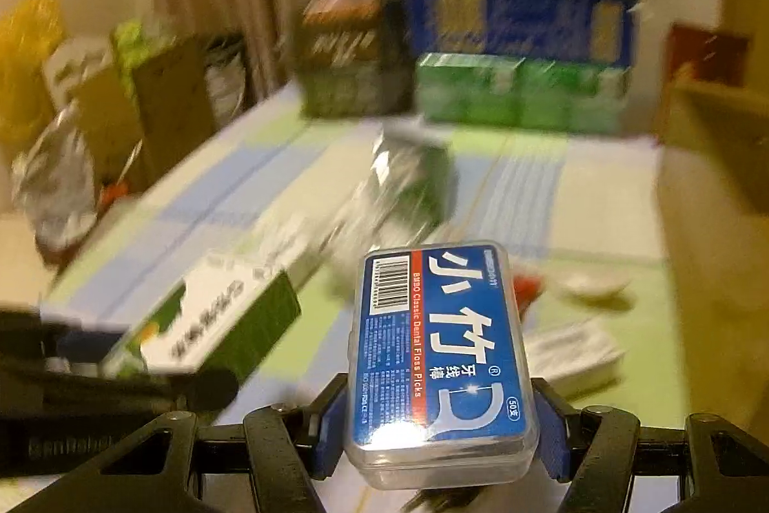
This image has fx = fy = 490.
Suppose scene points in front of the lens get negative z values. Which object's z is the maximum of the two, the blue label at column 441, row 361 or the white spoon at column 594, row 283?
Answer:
the blue label
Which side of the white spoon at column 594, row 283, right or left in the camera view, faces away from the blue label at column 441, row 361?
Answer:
right
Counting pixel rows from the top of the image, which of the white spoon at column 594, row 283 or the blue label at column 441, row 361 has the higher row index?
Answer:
the blue label
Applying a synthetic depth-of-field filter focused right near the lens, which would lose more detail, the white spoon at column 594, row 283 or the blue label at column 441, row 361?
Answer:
the white spoon
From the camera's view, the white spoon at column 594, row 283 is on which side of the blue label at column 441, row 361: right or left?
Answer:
right
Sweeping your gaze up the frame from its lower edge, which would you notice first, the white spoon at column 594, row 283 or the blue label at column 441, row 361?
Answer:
the blue label
